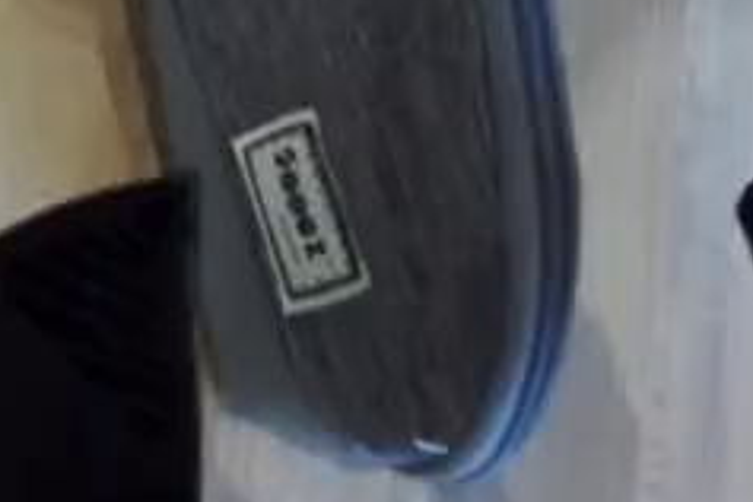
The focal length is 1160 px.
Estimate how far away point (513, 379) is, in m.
0.204
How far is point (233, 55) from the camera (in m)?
0.229
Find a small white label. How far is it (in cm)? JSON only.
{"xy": [306, 236], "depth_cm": 22.2}
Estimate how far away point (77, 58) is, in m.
0.267
